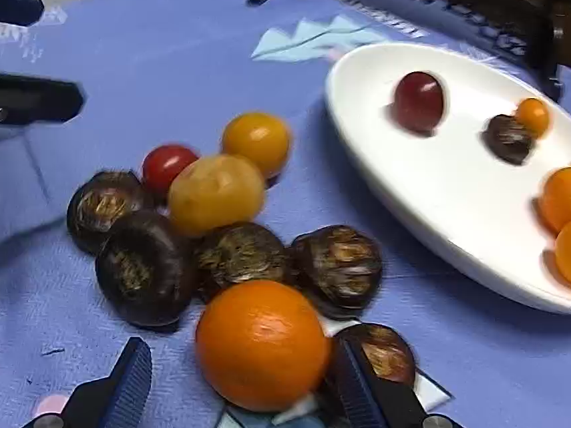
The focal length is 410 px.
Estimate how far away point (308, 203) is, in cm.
21.4
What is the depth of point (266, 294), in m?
0.129
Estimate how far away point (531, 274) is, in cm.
18.7
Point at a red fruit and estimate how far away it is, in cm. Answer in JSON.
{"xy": [419, 93], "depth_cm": 23.4}
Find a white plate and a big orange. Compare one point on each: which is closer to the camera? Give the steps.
White plate: at (463, 201), depth ≈ 21.9 cm
Big orange: at (263, 348), depth ≈ 12.1 cm
Comparison: 12.1 < 21.9
Closer: big orange
